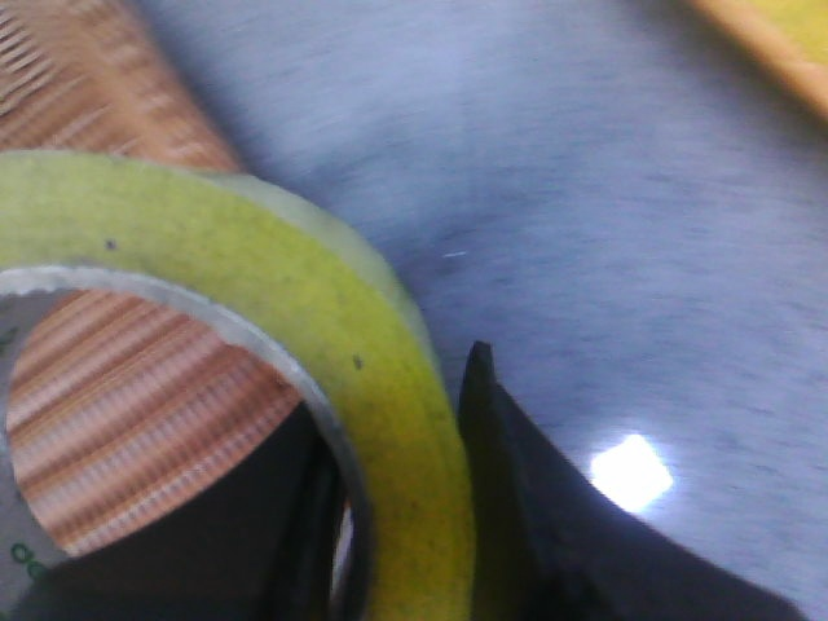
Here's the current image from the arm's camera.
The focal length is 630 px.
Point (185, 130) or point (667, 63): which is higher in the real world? point (185, 130)
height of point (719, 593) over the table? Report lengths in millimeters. roughly 206 mm
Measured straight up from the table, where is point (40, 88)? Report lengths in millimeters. roughly 17 mm
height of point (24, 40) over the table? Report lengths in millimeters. roughly 37 mm
